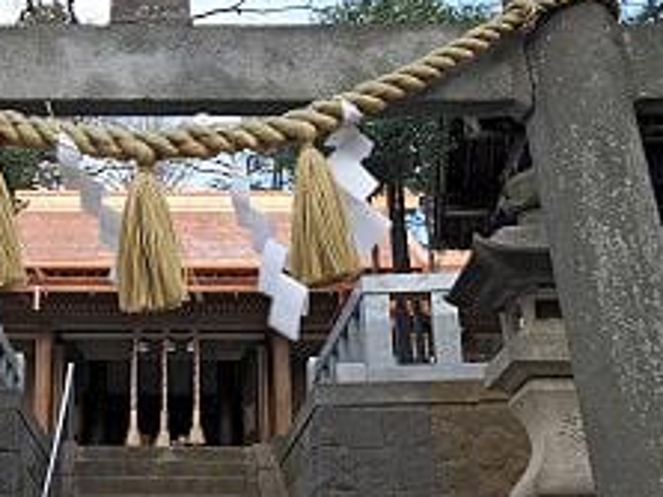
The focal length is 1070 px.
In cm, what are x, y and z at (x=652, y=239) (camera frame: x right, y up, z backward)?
(75, 2, -269)

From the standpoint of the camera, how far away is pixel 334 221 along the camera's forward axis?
2858mm

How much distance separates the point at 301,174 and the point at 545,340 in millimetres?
2034

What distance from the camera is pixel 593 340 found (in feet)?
8.53

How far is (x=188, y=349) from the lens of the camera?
49.8 feet

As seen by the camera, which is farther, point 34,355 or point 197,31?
point 34,355

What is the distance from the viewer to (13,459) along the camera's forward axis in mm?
7484

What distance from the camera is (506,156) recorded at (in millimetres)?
10558

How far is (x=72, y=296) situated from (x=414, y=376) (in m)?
6.98

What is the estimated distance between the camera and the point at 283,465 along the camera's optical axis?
31.2 feet

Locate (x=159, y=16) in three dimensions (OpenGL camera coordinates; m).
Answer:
(-0.48, 0.65, -2.95)

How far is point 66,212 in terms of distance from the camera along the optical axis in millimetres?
16764

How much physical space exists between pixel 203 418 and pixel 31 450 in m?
9.33

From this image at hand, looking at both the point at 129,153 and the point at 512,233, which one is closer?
the point at 129,153

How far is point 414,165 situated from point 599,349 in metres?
11.9

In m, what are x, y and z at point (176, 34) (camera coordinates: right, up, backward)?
(-0.42, 0.59, -2.89)

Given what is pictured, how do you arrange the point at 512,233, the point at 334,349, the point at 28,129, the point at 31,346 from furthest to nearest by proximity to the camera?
the point at 31,346 → the point at 334,349 → the point at 512,233 → the point at 28,129

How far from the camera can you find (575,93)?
2.86 m

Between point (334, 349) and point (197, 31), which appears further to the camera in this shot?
point (334, 349)

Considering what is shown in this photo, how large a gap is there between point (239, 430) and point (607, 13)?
14.1 meters

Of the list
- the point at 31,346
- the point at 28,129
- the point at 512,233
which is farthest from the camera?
the point at 31,346

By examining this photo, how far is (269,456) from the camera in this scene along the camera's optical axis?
32.9 feet

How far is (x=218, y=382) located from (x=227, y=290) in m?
3.94
